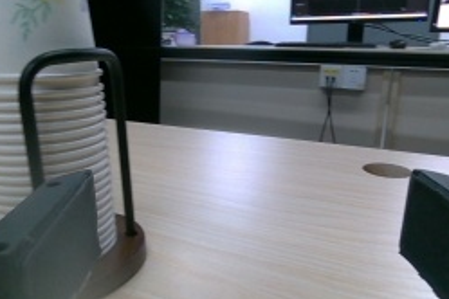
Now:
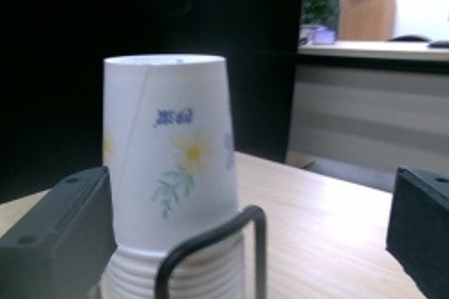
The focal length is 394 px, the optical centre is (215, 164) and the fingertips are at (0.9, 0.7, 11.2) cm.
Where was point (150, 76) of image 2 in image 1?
out of view
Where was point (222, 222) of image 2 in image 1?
[79, 47]
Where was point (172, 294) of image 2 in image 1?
[35, 105]
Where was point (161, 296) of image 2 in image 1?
[25, 100]
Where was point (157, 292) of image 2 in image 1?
[21, 99]
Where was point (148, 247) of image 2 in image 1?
[8, 70]
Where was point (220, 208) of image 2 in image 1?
[77, 41]
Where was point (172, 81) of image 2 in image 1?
out of view
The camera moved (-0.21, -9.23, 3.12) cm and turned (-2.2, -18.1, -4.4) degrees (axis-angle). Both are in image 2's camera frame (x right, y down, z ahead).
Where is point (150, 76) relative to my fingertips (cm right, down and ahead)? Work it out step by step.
In image 1: out of view, so can't triangulate
Estimated depth: about 15.1 cm
Right of the camera = (x - centre x) * depth / focal length = (150 - 215) * 15.1 / 394 = -2.5 cm
Down from the camera = (y - centre y) * depth / focal length = (76 - 164) * 15.1 / 394 = -3.4 cm
From the fingertips = (right, down, depth) - fingertips = (-2.5, -3.4, 15.1) - (0.9, 0.7, 11.2) = (-3.4, -4.1, 3.9) cm
Between the fingers? no
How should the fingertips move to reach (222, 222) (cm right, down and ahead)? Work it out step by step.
In image 1: (79, 47)
Lens distortion: small
Without the rotation = (79, 47) rotated by (2.2, 18.1, 4.4) degrees = (217, 32)
Parallax in y = 32 - 222 = -190 px
Pixels from centre = 32 - 164 = -132 px
Depth = (focal length * move down - pixels from centre * move ahead) / parallax = (394 * (-9.23) - (-132) * 3.12) / (-190) = (-3636.62 - (-411.84)) / (-190) = -3224.78 / (-190) = 17.0 cm
Right of the camera = (x - centre x) * depth / focal length = (222 - 215) * 17.0 / 394 = 0.3 cm
Down from the camera = (y - centre y) * depth / focal length = (222 - 164) * 17.0 / 394 = 2.5 cm
From the fingertips = (right, down, depth) - fingertips = (0.3, 2.5, 17.0) - (0.9, 0.7, 11.2) = (-0.6, 1.8, 5.8) cm
Between the fingers? no
